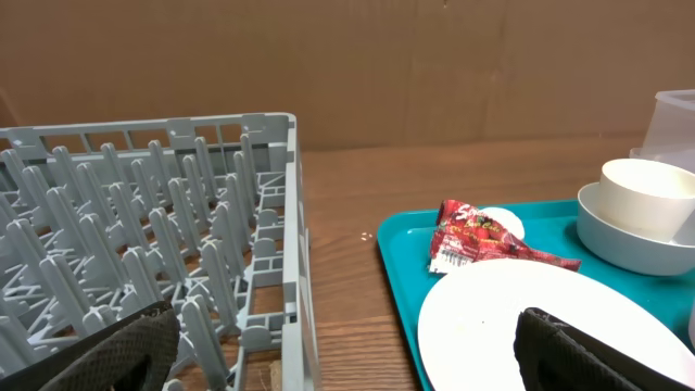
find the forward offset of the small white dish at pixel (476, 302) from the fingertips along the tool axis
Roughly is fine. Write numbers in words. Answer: Sixteen centimetres
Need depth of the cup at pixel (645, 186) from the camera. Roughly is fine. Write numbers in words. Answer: Thirty-two centimetres
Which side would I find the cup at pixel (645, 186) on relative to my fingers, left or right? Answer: Right
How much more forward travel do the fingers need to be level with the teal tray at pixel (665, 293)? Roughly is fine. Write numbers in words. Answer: Eighteen centimetres
